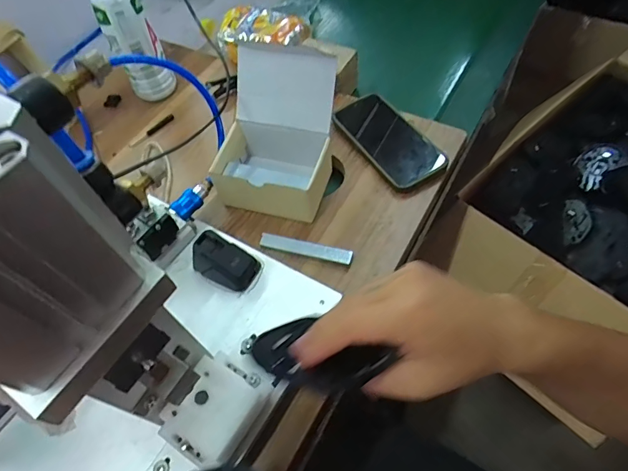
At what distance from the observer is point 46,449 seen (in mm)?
378

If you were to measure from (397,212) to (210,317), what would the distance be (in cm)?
24.4

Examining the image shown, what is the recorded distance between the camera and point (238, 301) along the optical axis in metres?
0.432

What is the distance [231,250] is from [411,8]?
768mm

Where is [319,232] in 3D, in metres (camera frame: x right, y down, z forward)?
(0.007, -0.004, 0.496)

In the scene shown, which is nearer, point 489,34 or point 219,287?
point 219,287

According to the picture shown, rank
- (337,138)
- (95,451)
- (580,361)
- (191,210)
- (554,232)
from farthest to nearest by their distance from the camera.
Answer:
(554,232), (337,138), (191,210), (95,451), (580,361)

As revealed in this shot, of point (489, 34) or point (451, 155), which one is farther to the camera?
point (489, 34)

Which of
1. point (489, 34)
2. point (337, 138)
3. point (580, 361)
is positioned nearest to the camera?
point (580, 361)

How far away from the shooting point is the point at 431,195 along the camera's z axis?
1.675ft

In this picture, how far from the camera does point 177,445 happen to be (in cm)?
34.1

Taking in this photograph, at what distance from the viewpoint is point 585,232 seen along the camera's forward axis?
2.077 feet

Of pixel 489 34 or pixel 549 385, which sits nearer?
pixel 549 385

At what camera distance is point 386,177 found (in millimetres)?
518

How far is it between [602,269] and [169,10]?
2.964 feet

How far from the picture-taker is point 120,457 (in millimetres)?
361

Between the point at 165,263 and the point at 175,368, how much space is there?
189 mm

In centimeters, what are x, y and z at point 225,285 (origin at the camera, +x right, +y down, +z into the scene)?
(-9.2, 5.2, 43.8)

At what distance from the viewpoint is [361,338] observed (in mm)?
266

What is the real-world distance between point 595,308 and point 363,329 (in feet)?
1.673

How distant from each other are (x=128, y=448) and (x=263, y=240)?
9.42 inches

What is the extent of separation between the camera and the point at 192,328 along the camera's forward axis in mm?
425

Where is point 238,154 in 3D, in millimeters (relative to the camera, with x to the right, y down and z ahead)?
(-96, -102, 531)
